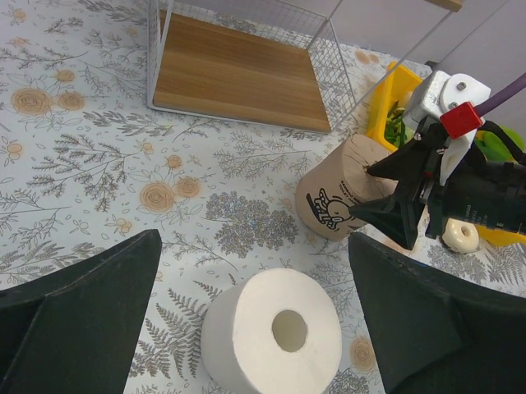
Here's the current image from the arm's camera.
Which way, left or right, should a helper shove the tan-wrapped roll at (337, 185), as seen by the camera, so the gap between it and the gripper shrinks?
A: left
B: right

A

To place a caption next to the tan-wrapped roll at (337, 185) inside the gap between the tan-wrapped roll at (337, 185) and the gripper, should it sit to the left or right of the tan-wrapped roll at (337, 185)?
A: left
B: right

A

